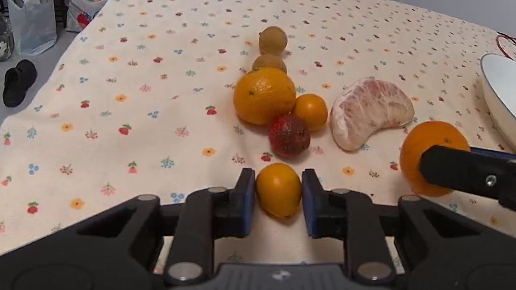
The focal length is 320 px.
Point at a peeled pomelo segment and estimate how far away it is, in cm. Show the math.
Location: (372, 104)
Edges: (354, 83), (377, 130)
Apparent size = √((377 - 354)² + (130 - 83)²) = 52 px
Actual size ≈ 3.9 cm
Distance from the camera = focal length · actual size / apparent size = 320 · 3.9 / 52 = 24.0 cm
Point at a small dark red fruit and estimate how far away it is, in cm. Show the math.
Location: (290, 138)
Edges: (283, 115), (295, 156)
Apparent size = √((295 - 283)² + (156 - 115)²) = 43 px
Actual size ≈ 2.6 cm
Distance from the camera = focal length · actual size / apparent size = 320 · 2.6 / 43 = 19.3 cm
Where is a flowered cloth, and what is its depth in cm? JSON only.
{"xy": [133, 114], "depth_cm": 18.9}
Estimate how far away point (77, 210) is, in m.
0.134
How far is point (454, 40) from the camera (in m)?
0.452
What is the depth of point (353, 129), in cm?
21.5
